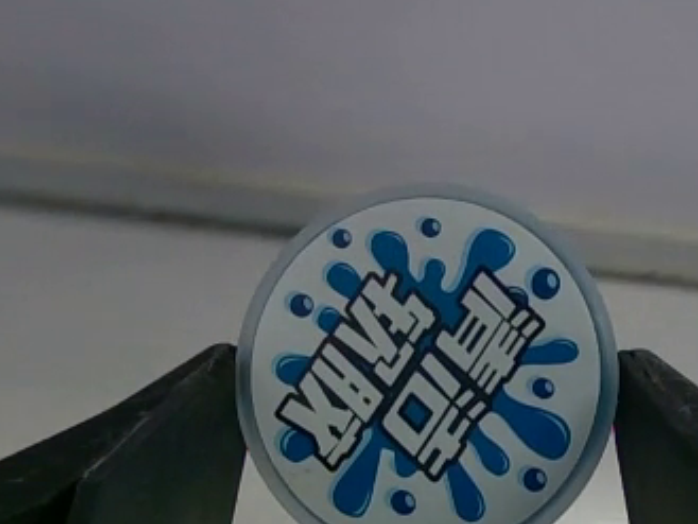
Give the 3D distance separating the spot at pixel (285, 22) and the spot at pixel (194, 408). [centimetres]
It's about 25.8 centimetres.

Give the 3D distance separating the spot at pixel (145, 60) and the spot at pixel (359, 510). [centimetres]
It's about 29.7 centimetres.

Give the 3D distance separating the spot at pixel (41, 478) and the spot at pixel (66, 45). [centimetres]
It's about 32.8 centimetres.

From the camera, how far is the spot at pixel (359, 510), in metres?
About 0.135 metres from the camera.

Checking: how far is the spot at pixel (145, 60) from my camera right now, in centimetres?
Close to 38.6 centimetres.

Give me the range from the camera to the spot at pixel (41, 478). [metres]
About 0.092 metres from the camera.

